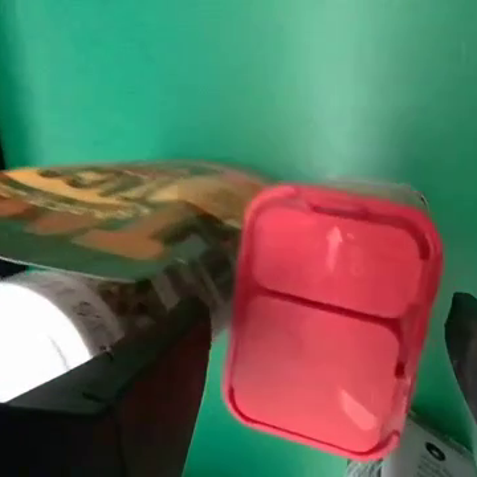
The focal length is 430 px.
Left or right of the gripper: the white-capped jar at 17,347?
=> left
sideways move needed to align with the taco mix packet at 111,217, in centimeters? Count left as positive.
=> 4.8
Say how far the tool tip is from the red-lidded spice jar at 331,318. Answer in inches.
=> 0.4
